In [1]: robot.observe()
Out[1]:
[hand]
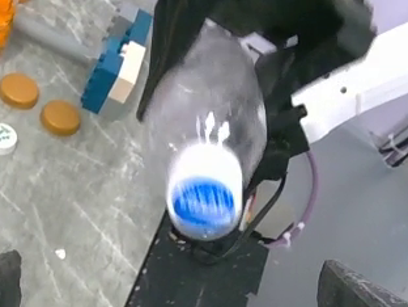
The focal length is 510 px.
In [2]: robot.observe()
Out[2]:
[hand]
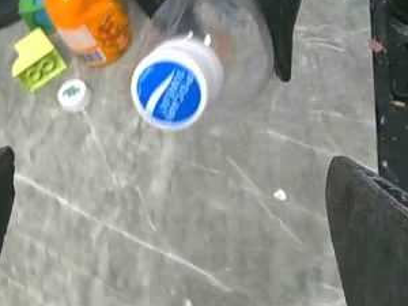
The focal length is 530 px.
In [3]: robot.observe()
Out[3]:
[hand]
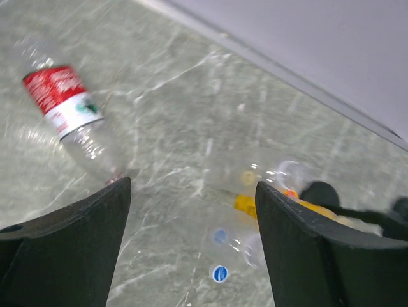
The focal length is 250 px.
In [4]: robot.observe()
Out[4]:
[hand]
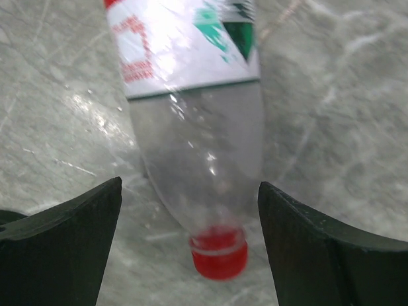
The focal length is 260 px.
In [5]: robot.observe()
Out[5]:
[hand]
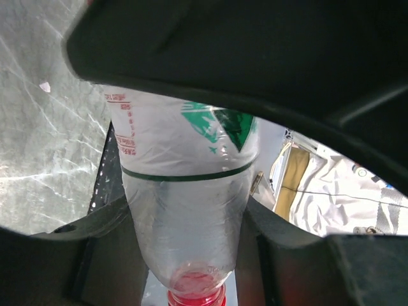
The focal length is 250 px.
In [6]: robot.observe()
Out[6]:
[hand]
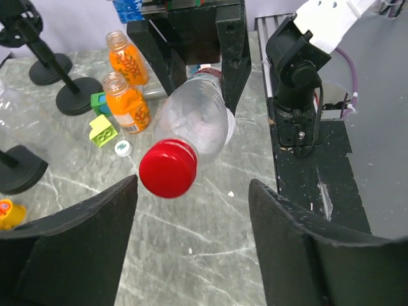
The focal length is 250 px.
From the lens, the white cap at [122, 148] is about 18.3 inches away.
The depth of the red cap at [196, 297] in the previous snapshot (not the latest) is 4.4 inches.
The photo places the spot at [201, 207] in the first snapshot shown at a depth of 7.7 inches.
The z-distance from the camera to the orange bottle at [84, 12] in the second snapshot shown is 18.3 inches.
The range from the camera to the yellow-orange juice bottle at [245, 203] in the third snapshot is 17.1 inches.
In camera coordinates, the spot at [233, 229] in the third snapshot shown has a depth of 17.8 inches.
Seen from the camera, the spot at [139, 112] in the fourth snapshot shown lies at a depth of 4.3 inches.
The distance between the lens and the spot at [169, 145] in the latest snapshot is 5.5 inches.
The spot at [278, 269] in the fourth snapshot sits 4.3 inches from the camera.
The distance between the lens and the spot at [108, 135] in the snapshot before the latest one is 11.4 inches.
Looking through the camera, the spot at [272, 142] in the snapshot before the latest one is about 24.7 inches away.
